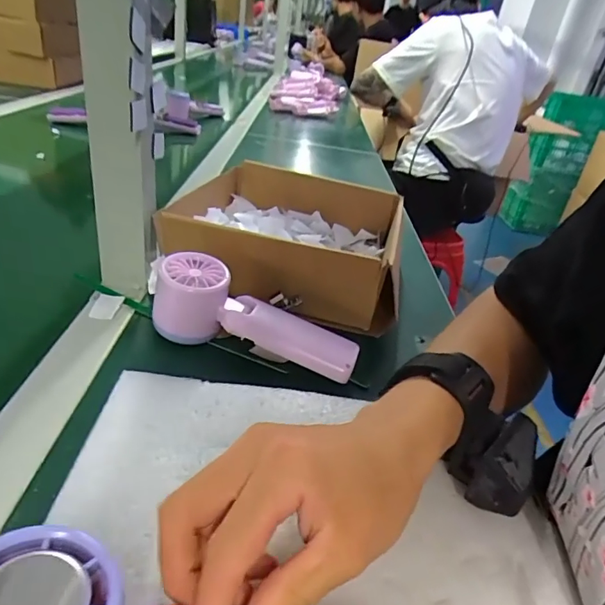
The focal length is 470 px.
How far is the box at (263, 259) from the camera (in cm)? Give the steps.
Endpoints: (153, 217), (399, 271)
Physical size ≈ 27.1 cm
Apparent size = √((399 − 153)² + (271 − 217)²) = 252 px
Distance = focal length × physical size ÷ apparent size = 470 × 27.1 ÷ 252 = 50.5 cm
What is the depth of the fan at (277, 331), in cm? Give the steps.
Endpoints: (154, 297), (359, 348)
Physical size ≈ 16.7 cm
Apparent size = √((359 − 154)² + (348 − 297)²) = 211 px
Distance = focal length × physical size ÷ apparent size = 470 × 16.7 ÷ 211 = 37.2 cm
